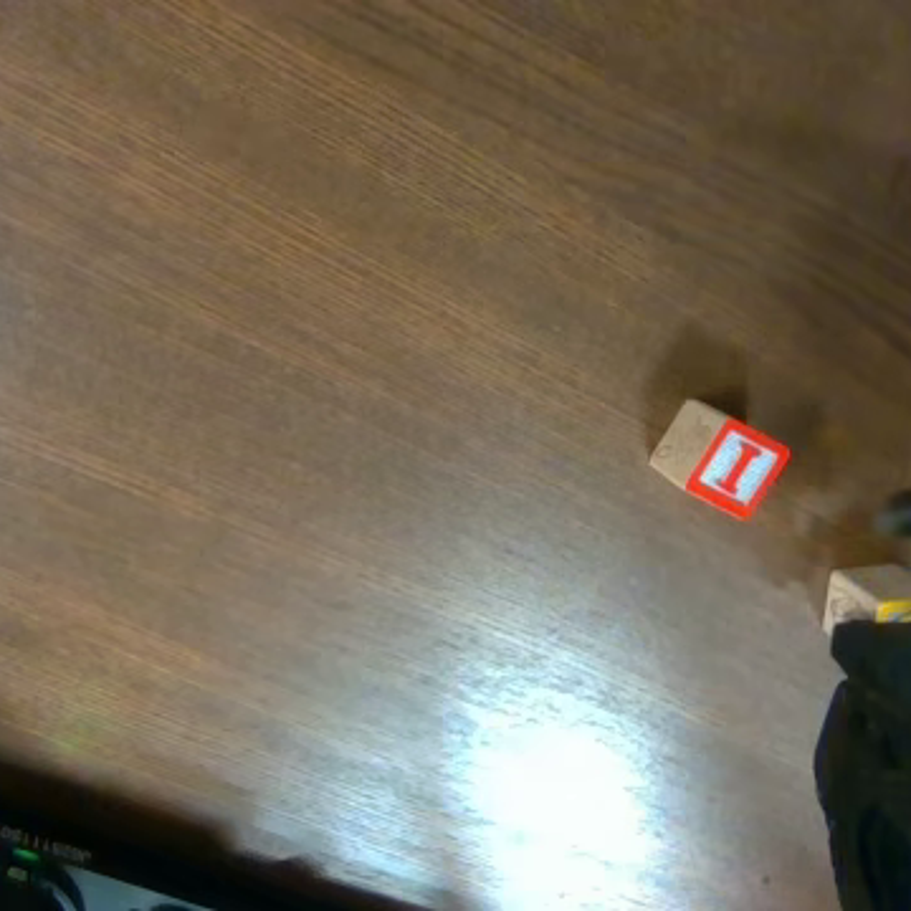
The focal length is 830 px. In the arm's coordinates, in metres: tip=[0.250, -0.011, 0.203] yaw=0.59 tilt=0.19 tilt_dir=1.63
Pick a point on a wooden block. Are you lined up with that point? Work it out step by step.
Wooden block: pixel (876, 593)
Where the gripper would land: (304, 380)
Error right in the picture ~ 0.232 m
Error up in the picture ~ -0.088 m
Picture right, in the arm's axes = (cos(yaw), sin(yaw)) = (cos(0.59), sin(0.59)) = (0.831, 0.556)
Picture up, in the arm's axes = (-sin(yaw), cos(yaw)) = (-0.556, 0.831)
Move = error right * picture right + error up * picture up = 0.232 * (0.831, 0.556) + (-0.088) * (-0.556, 0.831) = (0.242, 0.056) m
New position = tip + move = (0.250, -0.011) + (0.242, 0.056) = (0.492, 0.045) m
Length of the move = sqrt(0.242**2 + 0.056**2) = 0.248 m
Lined up (within 0.02 m)? 0.248 >= 0.02, so no
